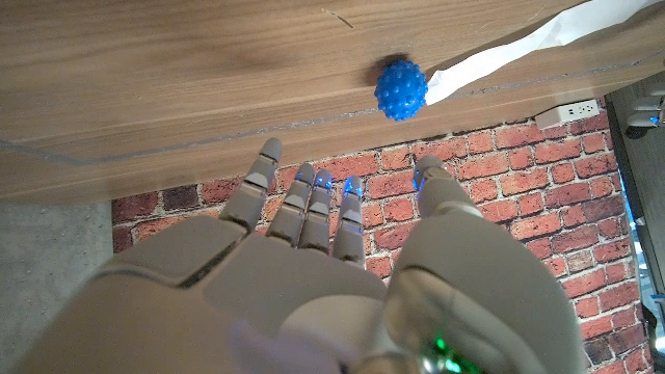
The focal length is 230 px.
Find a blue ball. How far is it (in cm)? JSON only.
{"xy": [402, 89], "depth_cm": 25.0}
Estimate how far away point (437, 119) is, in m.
0.549
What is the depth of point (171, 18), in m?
0.149
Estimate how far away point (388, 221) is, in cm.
65.5
